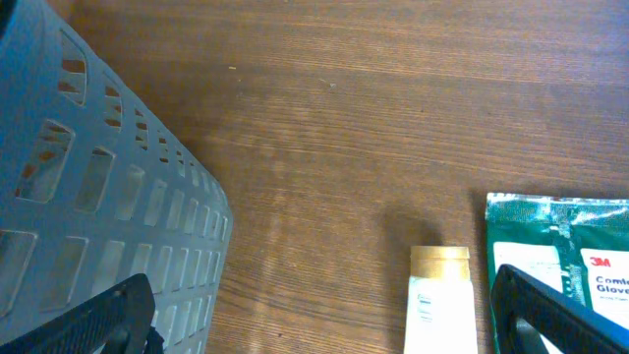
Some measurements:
Input: Would the thin green packet remain out ahead of the end effector after it moves 10 cm forward?
Output: yes
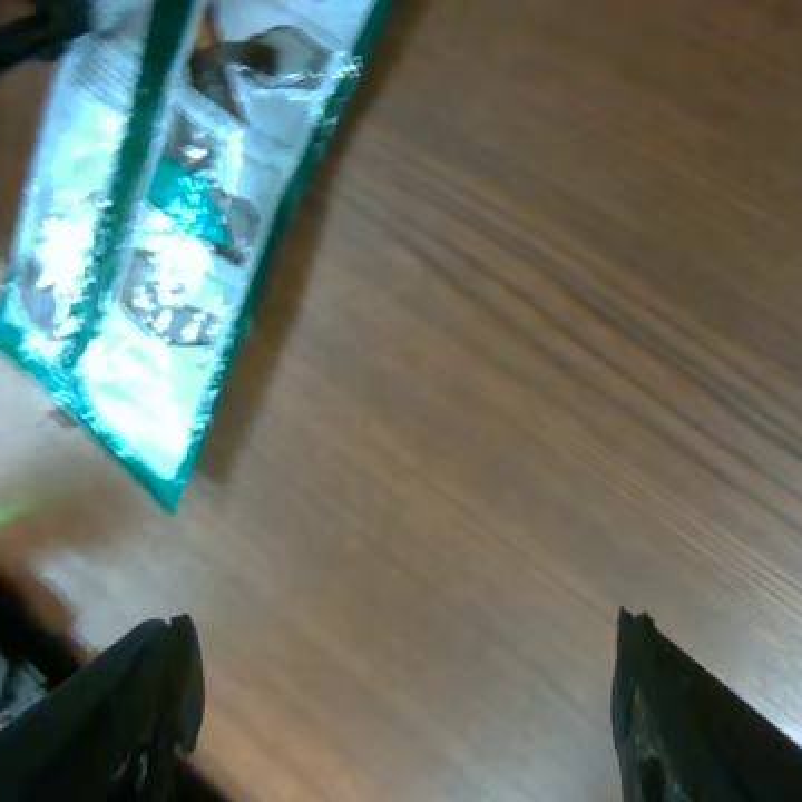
Input: Would the thin green packet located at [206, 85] remain out ahead of the end effector after it moves 10 cm forward?
Output: yes
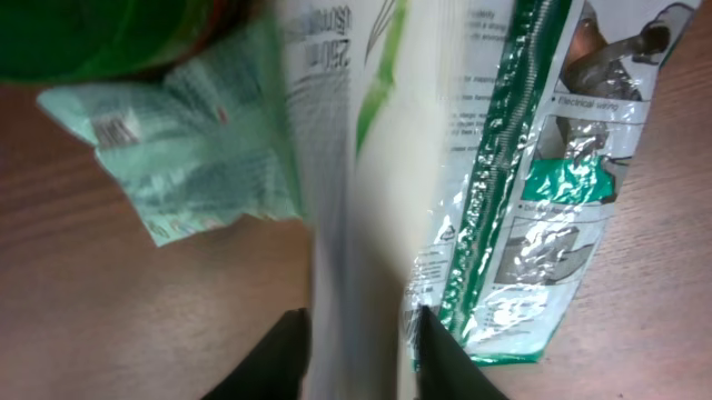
Input: Would the thin green packet located at [186, 133] remain out ahead of the end effector after it moves 9.2 cm forward?
Output: no
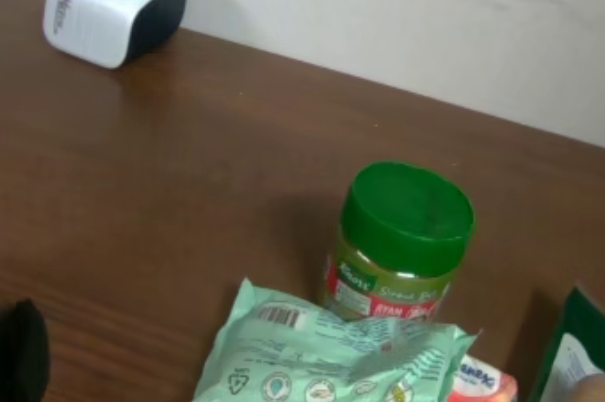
Input: Would the thin green packet remain out ahead of the end effector after it moves 5 cm forward?
Output: yes
